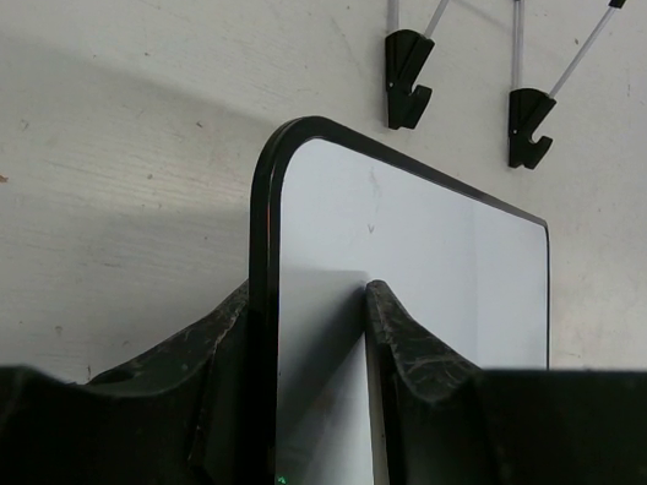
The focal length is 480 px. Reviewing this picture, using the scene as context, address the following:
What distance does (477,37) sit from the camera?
0.41 metres

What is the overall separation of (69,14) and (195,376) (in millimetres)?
253

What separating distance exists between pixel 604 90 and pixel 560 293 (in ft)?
0.78

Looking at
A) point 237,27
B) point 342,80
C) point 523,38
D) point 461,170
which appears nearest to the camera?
point 237,27

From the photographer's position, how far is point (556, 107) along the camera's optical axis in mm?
476

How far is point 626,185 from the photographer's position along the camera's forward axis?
0.55m

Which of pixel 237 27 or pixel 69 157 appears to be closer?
pixel 69 157

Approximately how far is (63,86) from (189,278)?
12.2 centimetres

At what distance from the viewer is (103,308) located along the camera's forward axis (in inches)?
10.24

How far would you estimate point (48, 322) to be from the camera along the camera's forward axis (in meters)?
0.25

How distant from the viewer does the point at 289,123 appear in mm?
130

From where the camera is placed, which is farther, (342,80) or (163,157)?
(342,80)

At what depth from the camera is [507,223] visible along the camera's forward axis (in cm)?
24.1

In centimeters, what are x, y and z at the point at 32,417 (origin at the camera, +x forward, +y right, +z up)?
(3.5, -2.1, -1.2)

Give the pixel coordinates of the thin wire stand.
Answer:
(518,43)

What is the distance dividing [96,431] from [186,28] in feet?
0.94

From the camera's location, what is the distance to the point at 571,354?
483mm

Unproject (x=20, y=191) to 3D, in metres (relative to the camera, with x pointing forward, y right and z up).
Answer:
(0.241, -0.151, 0.025)
